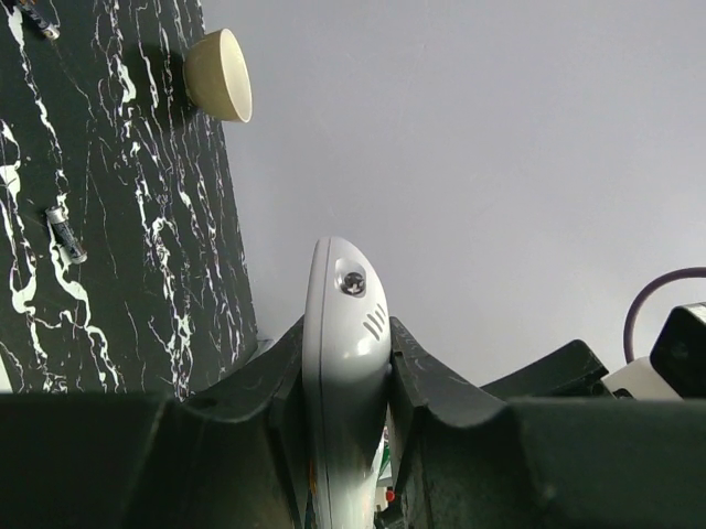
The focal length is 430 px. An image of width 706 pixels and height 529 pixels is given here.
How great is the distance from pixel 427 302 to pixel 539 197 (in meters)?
0.263

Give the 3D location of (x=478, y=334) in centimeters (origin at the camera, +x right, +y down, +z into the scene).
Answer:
(22.5, 12.0, 78.2)

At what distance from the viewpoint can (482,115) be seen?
0.709m

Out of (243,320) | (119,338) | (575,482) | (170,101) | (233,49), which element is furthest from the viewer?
(243,320)

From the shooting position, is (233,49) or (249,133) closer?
(233,49)

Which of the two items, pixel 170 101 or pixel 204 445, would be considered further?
pixel 170 101

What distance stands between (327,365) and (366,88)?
69.8 cm

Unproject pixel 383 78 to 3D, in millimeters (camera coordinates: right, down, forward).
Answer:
(47, -313, 707)

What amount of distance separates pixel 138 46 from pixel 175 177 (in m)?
0.137

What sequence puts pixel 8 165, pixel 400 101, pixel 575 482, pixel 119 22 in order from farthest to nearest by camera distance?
pixel 400 101 → pixel 119 22 → pixel 8 165 → pixel 575 482

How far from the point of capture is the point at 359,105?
2.350ft

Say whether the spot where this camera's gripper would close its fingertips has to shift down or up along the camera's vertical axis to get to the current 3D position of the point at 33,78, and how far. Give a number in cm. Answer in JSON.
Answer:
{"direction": "up", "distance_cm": 15.2}

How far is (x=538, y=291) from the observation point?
29.98 inches

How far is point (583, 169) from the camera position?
0.716 metres

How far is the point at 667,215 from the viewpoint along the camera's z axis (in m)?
0.721

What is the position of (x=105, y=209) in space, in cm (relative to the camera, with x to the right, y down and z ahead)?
(-20.9, -4.9, 35.8)

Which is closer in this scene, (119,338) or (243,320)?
(119,338)

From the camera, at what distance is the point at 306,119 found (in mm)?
724

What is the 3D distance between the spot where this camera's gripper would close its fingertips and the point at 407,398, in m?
0.070

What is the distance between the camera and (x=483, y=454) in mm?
44

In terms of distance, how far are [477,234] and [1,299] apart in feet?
2.150

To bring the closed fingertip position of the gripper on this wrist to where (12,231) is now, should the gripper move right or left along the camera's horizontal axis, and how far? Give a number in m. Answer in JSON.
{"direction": "left", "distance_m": 0.211}

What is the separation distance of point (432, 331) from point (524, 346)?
17.0 cm

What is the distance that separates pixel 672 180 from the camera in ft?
2.330

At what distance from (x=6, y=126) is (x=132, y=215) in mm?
136

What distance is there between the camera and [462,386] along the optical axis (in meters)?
0.086

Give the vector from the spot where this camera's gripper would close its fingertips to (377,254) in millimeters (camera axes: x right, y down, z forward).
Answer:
(43, -45, 613)
